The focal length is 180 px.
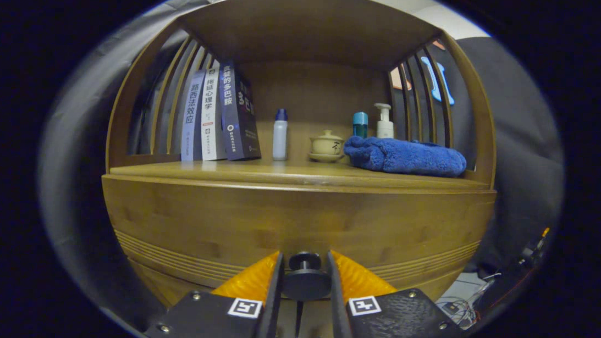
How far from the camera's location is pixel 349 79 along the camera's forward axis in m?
0.490

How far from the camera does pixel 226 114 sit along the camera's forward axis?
329 millimetres

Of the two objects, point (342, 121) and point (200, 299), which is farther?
point (342, 121)

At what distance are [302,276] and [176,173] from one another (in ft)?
0.504

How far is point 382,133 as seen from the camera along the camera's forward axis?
418 millimetres

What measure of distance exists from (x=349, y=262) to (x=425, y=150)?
20.0 cm

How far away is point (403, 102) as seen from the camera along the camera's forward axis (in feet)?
1.340

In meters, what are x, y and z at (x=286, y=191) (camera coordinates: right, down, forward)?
(-0.010, 0.019, 0.134)

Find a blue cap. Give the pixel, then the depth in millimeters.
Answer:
(281, 115), 411 millimeters

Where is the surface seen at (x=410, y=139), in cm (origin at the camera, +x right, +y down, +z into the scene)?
(27.6, -9.2, 39.1)

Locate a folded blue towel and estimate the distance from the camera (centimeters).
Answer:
(406, 156), 20.4 centimeters

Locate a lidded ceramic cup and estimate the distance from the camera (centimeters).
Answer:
(326, 145), 39.4 centimeters

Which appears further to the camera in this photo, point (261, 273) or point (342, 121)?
point (342, 121)

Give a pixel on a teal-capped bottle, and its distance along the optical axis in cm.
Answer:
[359, 124], 40.6 cm

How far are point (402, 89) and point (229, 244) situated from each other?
1.844 feet

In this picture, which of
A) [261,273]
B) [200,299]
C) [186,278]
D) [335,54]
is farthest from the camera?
[335,54]

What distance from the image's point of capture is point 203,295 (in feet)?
0.186

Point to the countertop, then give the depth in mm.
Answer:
[257, 173], 146 mm

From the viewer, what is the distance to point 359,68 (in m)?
0.488

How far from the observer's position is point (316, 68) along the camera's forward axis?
1.596ft

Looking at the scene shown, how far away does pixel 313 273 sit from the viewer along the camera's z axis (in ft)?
0.327

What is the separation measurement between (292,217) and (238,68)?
41.7 cm

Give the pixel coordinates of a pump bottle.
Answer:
[384,121]
